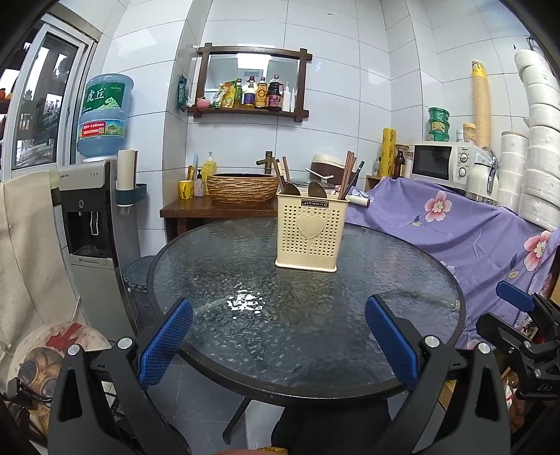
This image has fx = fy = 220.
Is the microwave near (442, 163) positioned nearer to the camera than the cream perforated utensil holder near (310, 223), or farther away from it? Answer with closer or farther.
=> farther
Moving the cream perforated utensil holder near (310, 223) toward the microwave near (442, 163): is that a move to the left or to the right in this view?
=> right
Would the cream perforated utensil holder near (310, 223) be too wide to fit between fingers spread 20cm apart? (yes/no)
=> No.
